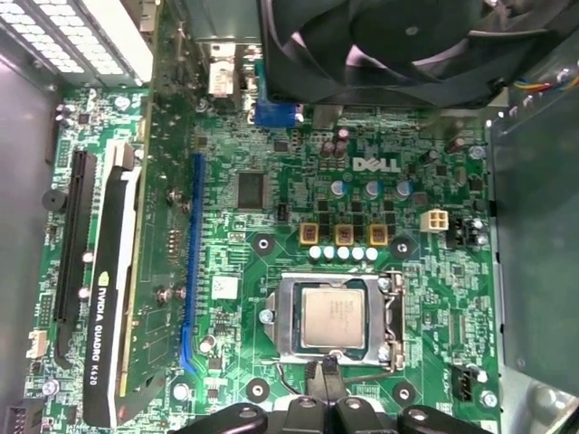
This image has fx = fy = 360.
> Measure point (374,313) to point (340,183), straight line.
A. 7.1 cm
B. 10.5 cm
A. 7.1 cm
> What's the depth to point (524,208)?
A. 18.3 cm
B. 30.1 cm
A. 18.3 cm
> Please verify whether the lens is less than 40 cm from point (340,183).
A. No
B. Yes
B. Yes
